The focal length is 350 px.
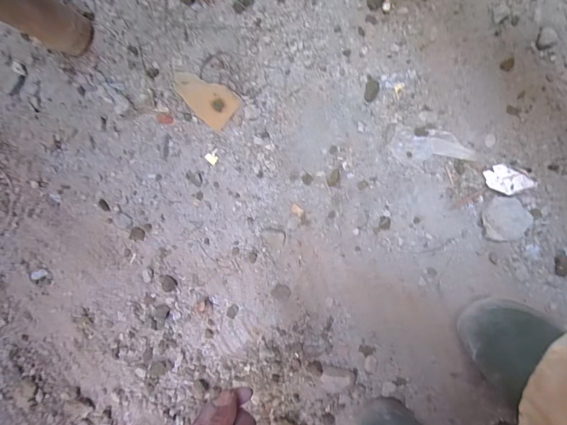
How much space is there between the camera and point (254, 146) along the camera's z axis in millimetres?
501

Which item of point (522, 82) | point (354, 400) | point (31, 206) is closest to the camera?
point (522, 82)

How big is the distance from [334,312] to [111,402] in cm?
39.5

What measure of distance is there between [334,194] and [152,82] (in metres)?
0.311

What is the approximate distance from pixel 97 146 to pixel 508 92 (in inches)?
22.93

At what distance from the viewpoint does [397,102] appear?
0.452 meters

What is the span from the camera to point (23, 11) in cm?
44.1

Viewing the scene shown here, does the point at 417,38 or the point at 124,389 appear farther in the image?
the point at 124,389

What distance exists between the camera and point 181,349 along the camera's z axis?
1.826 ft

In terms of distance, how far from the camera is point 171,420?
1.816ft

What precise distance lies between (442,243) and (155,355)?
0.462 metres

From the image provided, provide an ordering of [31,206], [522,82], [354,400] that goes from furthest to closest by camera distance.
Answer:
[31,206], [354,400], [522,82]

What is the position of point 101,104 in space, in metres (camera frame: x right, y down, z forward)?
(-0.264, -0.159, 0.540)

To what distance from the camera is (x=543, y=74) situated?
0.414 metres

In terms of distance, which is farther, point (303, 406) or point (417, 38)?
point (303, 406)

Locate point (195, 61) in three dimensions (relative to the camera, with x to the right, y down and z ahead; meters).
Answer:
(-0.121, -0.213, 0.504)

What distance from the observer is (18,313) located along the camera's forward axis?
0.606 metres

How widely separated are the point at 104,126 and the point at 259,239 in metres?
0.284

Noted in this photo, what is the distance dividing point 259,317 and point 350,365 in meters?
0.149

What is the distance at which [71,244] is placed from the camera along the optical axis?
1.880 ft

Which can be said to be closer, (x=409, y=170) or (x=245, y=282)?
(x=409, y=170)

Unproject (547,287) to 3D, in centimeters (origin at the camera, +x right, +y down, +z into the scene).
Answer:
(33.6, 9.6, 41.2)

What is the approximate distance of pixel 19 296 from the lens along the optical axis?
1.974ft
